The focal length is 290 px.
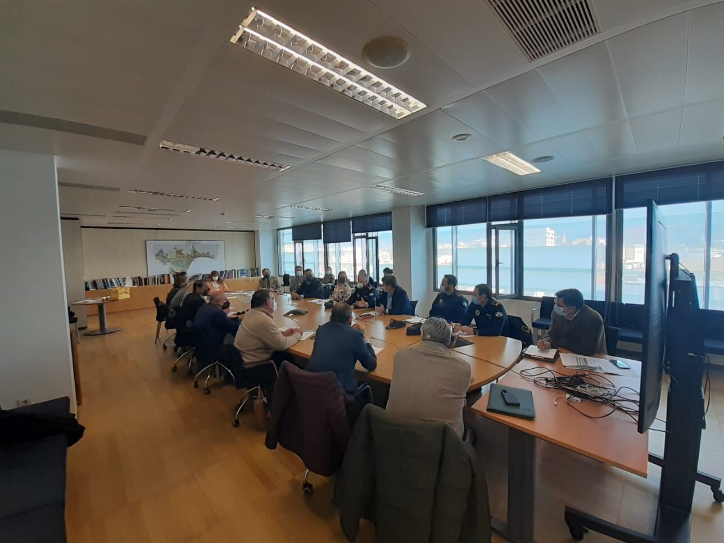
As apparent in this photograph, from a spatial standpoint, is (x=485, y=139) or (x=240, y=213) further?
(x=240, y=213)

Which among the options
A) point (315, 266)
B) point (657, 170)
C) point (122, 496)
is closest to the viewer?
point (122, 496)

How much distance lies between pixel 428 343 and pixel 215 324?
295 centimetres

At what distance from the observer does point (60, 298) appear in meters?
2.99

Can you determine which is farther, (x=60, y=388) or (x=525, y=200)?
(x=525, y=200)

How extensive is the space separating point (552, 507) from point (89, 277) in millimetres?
12414

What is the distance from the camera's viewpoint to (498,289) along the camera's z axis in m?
6.31

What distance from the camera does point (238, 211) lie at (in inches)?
289

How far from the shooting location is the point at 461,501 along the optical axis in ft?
4.39

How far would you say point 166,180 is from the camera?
13.6 ft

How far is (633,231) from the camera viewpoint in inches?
187

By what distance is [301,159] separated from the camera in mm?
3432

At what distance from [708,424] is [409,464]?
3.63 metres

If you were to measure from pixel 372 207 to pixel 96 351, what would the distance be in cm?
648

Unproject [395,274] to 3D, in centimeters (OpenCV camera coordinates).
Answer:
(87, 8, 756)

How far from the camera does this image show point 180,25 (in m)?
1.37

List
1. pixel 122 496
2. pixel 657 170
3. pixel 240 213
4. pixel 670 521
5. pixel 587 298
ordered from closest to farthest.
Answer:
pixel 670 521 → pixel 122 496 → pixel 657 170 → pixel 587 298 → pixel 240 213

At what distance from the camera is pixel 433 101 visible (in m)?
2.13

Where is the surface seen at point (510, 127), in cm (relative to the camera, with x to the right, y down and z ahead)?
(134, -130, 264)

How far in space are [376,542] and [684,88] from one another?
352cm

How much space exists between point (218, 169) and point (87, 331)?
21.4ft

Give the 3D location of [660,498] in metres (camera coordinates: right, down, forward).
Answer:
(1.86, 1.42, 1.81)

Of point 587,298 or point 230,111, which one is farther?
point 587,298
